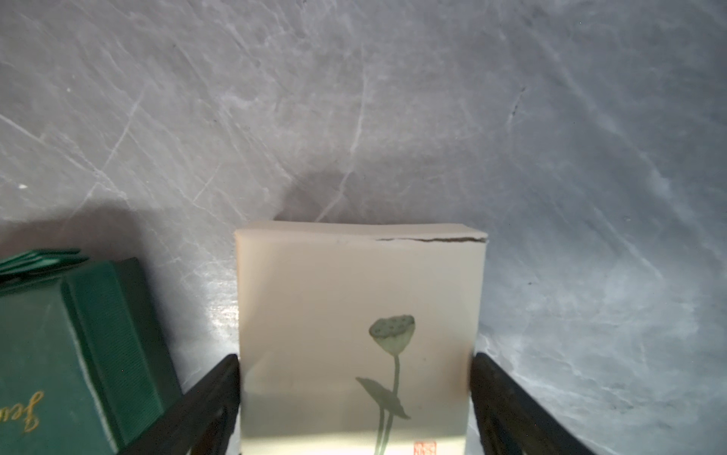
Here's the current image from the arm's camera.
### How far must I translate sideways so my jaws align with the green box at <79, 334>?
left by 9.6 cm

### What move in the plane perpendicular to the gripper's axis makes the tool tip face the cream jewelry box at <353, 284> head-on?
left by 0.1 cm and up by 3.5 cm

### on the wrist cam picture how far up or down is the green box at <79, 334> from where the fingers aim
up by 1.6 cm

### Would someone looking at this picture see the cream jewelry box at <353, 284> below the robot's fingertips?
no

